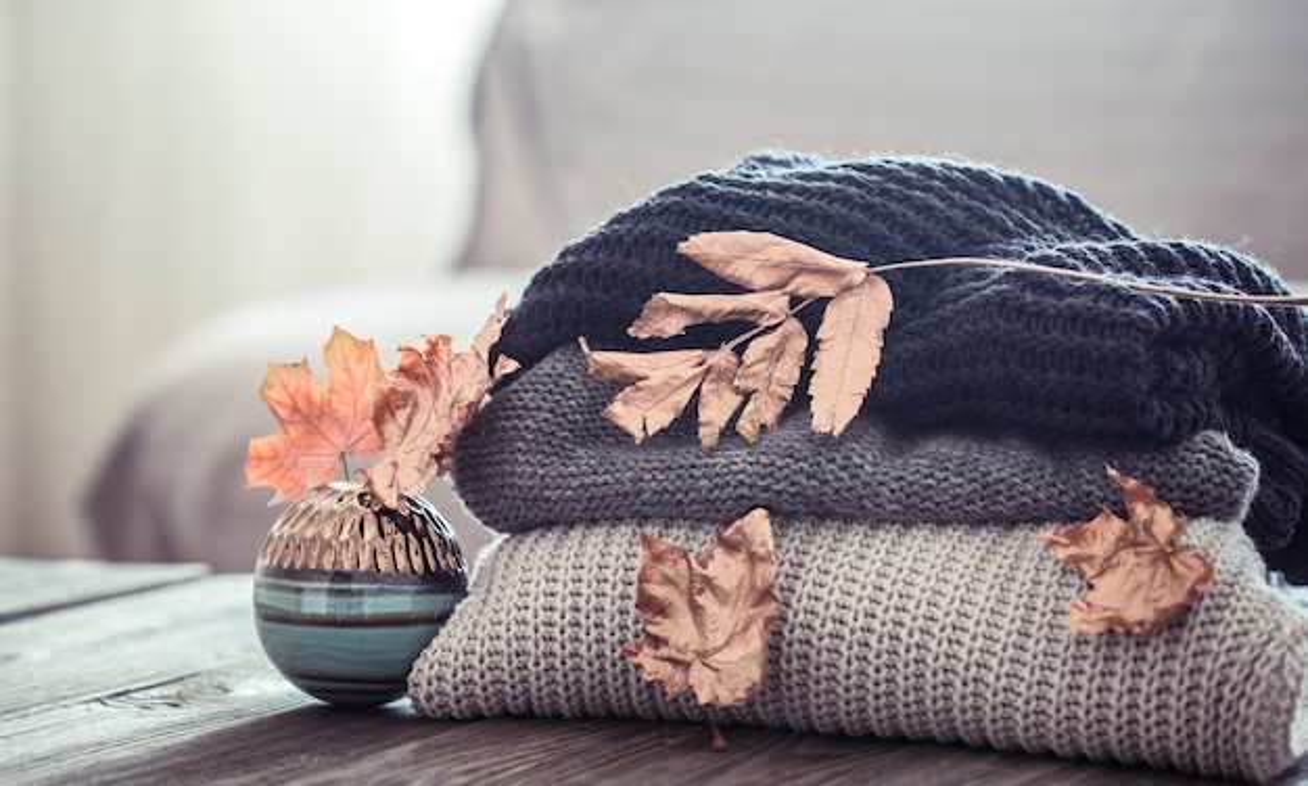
The camera sees the orange maple leaf seen at x=709, y=613 at a depth of 999 millimetres.
The camera sees the autumn leaf on sweater seen at x=759, y=343 at a depth of 1032 millimetres.
From the orange maple leaf seen at x=709, y=613 to the dried leaf seen at x=431, y=408 it is 164 millimetres.
Along the camera's viewing axis, the round teal vase seen at x=354, y=592 is 1047 millimetres out.
